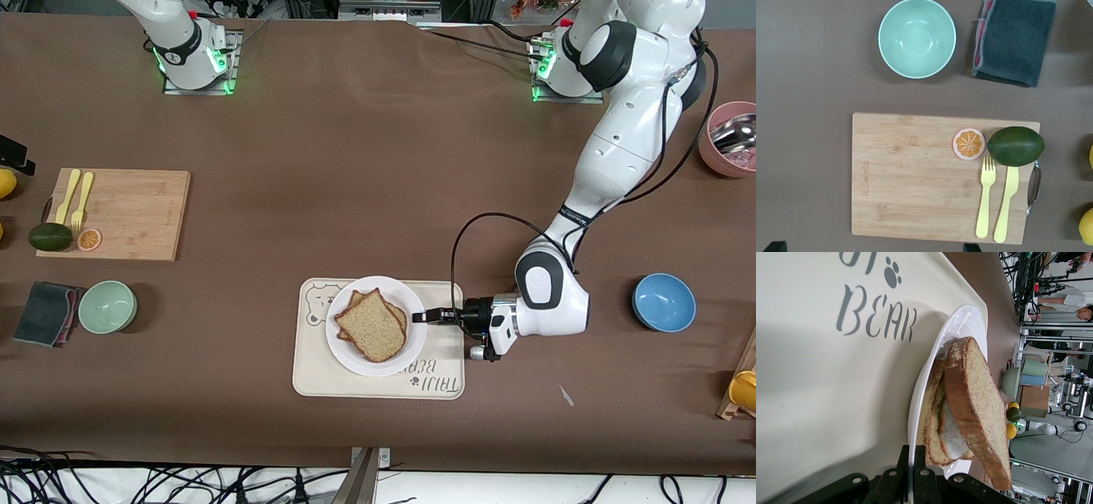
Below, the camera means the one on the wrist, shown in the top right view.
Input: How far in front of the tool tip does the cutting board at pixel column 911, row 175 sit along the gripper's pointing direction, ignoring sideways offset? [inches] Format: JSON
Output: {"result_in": 15.0}
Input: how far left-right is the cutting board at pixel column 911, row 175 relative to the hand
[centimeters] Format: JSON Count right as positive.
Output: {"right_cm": 4.0}
